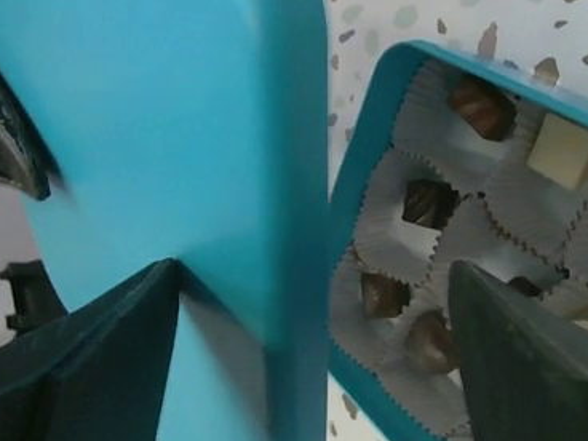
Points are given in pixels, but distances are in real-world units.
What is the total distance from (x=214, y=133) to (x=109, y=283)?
0.364ft

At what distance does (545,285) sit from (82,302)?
0.20 meters

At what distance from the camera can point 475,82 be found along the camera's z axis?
0.31m

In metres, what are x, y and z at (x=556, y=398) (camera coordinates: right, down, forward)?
(0.034, 0.023, 0.081)

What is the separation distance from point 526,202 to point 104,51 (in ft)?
0.72

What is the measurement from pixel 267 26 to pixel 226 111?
1.8cm

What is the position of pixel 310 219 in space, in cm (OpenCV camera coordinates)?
(0.3, 0.0, 10.8)

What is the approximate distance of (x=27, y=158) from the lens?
189 millimetres

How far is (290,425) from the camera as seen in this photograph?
131 mm

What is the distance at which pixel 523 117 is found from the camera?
288mm

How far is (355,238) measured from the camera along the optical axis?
377 mm

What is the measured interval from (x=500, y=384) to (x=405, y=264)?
0.830 feet

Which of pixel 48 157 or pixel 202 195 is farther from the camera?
pixel 48 157

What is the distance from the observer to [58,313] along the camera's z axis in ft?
1.85

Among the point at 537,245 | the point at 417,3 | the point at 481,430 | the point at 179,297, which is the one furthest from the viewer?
the point at 417,3

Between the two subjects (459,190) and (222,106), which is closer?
(222,106)

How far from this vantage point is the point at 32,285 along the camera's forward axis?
56.4 centimetres

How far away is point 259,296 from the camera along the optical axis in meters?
0.12

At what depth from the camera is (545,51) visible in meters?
0.30

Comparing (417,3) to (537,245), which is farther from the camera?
(417,3)

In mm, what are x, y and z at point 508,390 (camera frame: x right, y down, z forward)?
(35, 28, 102)

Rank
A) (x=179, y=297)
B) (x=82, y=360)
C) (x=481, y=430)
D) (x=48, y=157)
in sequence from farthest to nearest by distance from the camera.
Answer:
(x=48, y=157) > (x=179, y=297) > (x=481, y=430) > (x=82, y=360)

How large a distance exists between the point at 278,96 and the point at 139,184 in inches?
2.41
